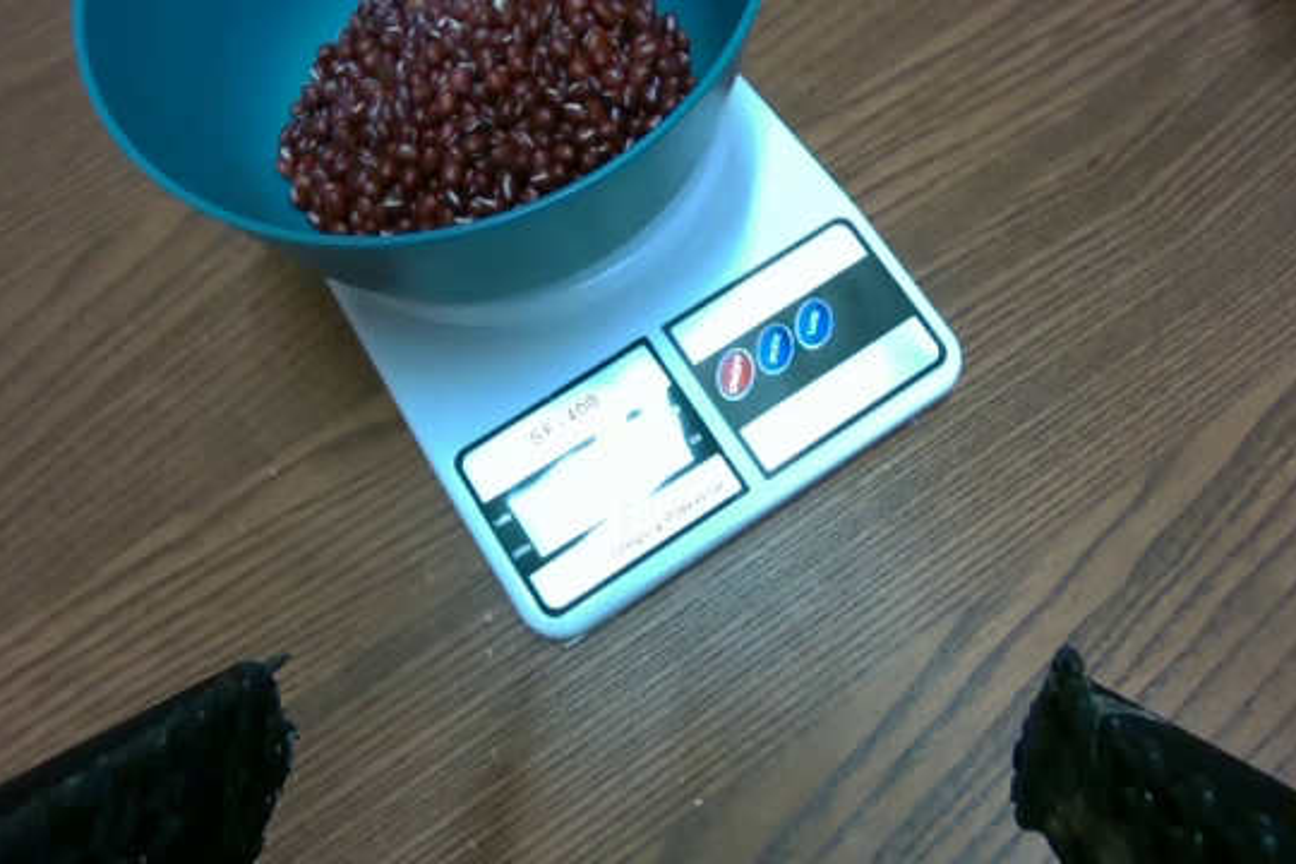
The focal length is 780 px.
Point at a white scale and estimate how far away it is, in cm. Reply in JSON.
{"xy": [630, 404], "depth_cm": 23.1}
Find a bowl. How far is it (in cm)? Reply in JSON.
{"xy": [193, 63], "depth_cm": 21.1}
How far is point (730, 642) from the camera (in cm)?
22.7
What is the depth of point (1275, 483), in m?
0.23
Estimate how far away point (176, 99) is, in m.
0.20
